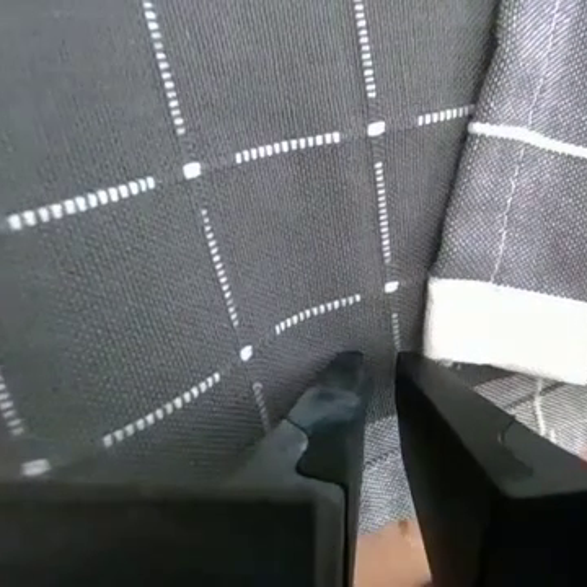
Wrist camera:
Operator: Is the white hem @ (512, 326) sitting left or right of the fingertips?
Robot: right
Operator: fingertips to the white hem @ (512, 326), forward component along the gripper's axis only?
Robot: 1.1 centimeters
